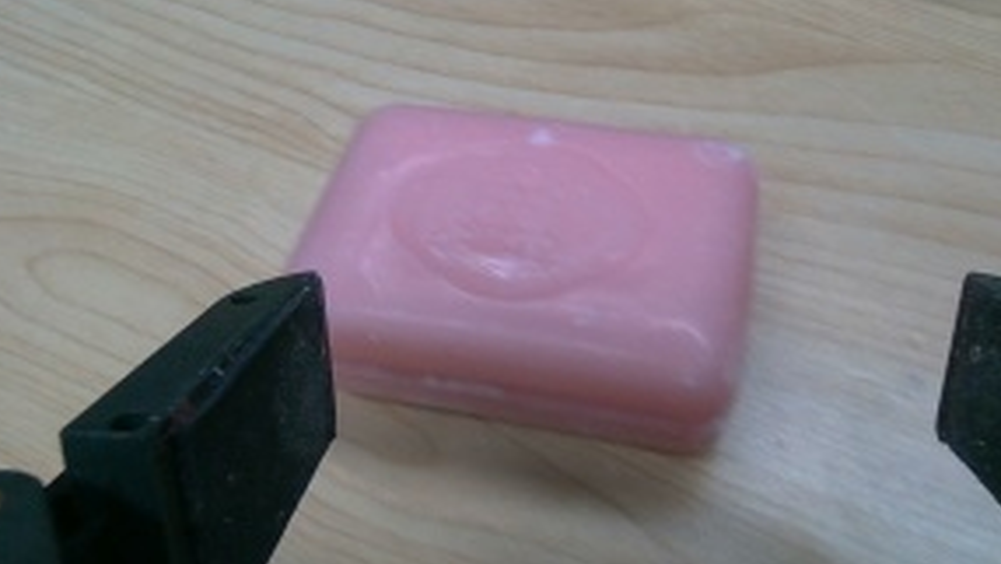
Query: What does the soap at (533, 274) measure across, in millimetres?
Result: Just about 57 millimetres.
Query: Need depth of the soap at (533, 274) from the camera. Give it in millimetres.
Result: About 130 millimetres from the camera.
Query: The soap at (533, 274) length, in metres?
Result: Probably 0.081 metres.
